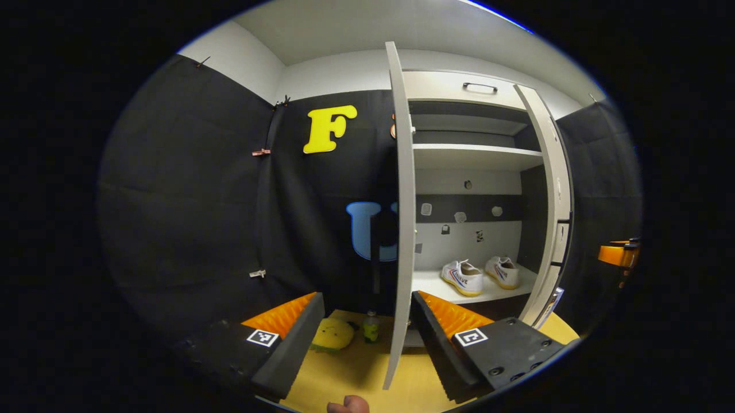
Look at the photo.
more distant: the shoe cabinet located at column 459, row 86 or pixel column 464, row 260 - pixel column 464, row 260
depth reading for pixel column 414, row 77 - 40.1 cm
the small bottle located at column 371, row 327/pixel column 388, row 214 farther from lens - pixel column 388, row 214
